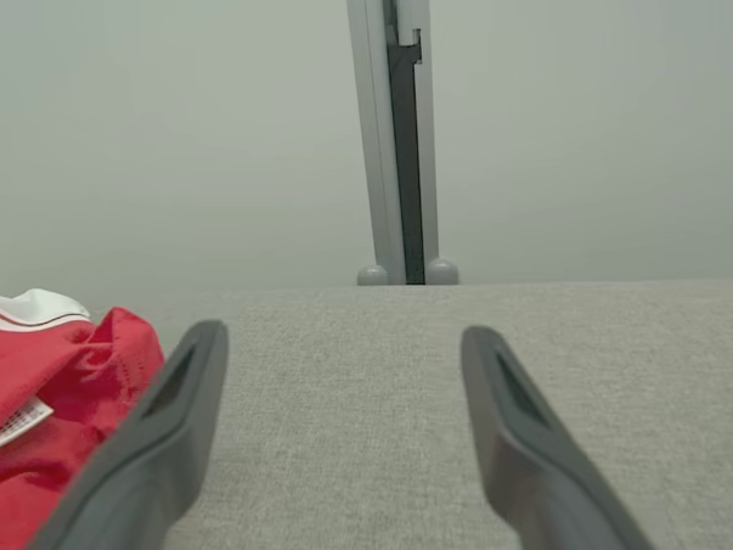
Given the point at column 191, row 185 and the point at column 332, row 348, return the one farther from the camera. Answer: the point at column 191, row 185
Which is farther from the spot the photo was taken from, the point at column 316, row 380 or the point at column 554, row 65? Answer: the point at column 554, row 65
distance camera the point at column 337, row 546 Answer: about 205 mm
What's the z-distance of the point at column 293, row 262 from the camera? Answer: about 729 mm
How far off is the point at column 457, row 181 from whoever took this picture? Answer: about 669 mm
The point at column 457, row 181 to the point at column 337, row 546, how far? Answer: about 516 mm
